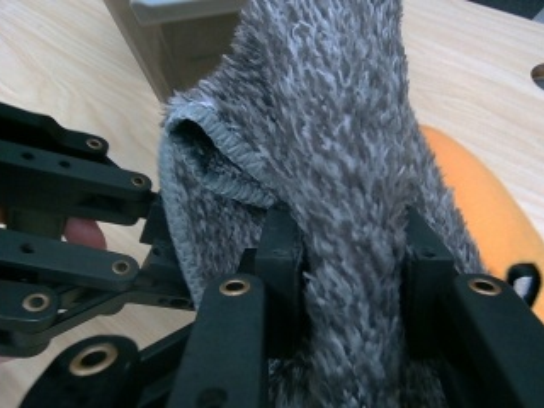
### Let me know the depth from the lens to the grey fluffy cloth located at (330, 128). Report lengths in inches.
3.0 in

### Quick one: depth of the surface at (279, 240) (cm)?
8.0 cm

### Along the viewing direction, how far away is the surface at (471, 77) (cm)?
31.0 cm

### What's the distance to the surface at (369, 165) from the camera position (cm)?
7.4 cm

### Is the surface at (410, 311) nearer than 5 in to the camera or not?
yes

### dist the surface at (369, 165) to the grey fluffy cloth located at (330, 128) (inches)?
0.4 in

